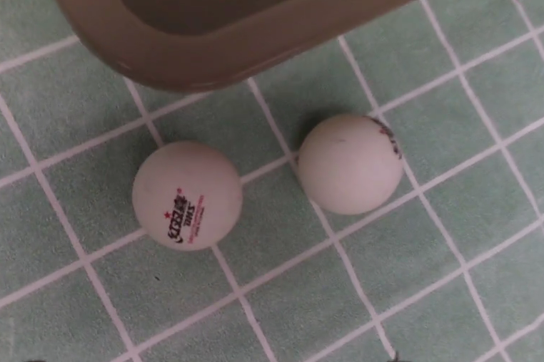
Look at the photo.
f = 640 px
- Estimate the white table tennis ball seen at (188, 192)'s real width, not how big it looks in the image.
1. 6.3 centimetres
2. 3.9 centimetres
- 2
